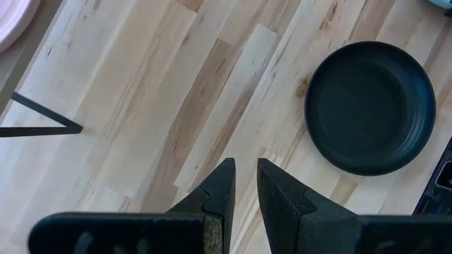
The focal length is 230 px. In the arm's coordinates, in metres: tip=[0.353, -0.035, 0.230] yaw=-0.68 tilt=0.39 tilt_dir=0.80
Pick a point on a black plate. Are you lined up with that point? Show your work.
Black plate: pixel (369, 106)
Going straight down, the gripper lands at: (229, 148)
Error right in the image ≈ 0.219 m
Error up in the image ≈ 0.064 m
Image right, in the arm's axes = (cos(yaw), sin(yaw)) = (cos(-0.68), sin(-0.68)) = (0.778, -0.629)
Image up, in the arm's axes = (-sin(yaw), cos(yaw)) = (0.629, 0.778)
Move = error right × image right + error up × image up = 0.219 × (0.778, -0.629) + 0.064 × (0.629, 0.778) = (0.211, -0.088) m
Target = tip + move = (0.353, -0.035) + (0.211, -0.088) = (0.564, -0.123) m
Distance to move = √(0.211² + (-0.088)²) = 0.229 m
Lined up (within 0.02 m)? 0.229 ≥ 0.02, so no
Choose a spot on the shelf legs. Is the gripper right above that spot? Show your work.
Shelf legs: pixel (59, 118)
Going straight down, the gripper lands at: (229, 148)
Error right in the image ≈ -0.253 m
Error up in the image ≈ 0.044 m
Image right, in the arm's axes = (cos(yaw), sin(yaw)) = (cos(-0.68), sin(-0.68)) = (0.778, -0.629)
Image up, in the arm's axes = (-sin(yaw), cos(yaw)) = (0.629, 0.778)
Move = error right × image right + error up × image up = -0.253 × (0.778, -0.629) + 0.044 × (0.629, 0.778) = (-0.169, 0.193) m
Target = tip + move = (0.353, -0.035) + (-0.169, 0.193) = (0.184, 0.158) m
Distance to move = √((-0.169)² + 0.193²) = 0.257 m
Lined up (within 0.02 m)? 0.257 ≥ 0.02, so no
